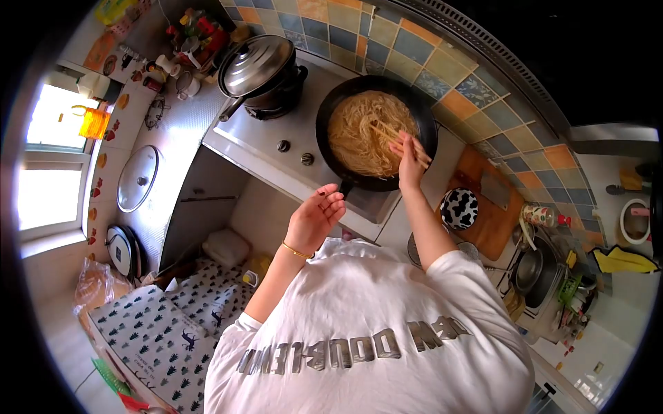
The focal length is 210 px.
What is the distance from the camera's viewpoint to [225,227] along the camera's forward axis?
1.286 m

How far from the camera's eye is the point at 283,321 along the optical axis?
0.247m

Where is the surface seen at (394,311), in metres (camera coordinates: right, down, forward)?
(0.065, 0.124, 0.240)

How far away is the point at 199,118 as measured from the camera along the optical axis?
25.64 inches

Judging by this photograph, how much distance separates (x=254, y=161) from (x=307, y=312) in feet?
1.839

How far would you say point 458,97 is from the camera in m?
0.473

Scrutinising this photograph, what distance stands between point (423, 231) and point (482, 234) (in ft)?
1.507

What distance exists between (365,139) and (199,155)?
65.0cm

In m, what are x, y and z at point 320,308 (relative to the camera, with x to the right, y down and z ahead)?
(-0.030, 0.129, 0.264)

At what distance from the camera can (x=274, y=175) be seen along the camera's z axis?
0.663 metres

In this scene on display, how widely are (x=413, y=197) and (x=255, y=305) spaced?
381 mm

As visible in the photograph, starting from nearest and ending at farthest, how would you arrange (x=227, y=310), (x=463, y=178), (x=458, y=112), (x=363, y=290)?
(x=363, y=290)
(x=458, y=112)
(x=463, y=178)
(x=227, y=310)

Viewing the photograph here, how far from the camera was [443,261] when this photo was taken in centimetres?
36.7

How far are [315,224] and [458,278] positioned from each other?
27.7cm

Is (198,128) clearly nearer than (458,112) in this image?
No

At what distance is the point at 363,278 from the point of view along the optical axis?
0.326 m

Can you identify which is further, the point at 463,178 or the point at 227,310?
the point at 227,310

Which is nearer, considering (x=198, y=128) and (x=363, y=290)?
(x=363, y=290)

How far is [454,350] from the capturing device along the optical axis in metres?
0.171

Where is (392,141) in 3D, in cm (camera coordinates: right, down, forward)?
(12.2, -17.4, 49.0)

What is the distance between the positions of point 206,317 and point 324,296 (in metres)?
0.765

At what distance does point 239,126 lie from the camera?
221.8 centimetres

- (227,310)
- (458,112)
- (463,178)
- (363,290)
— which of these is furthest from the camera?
(227,310)
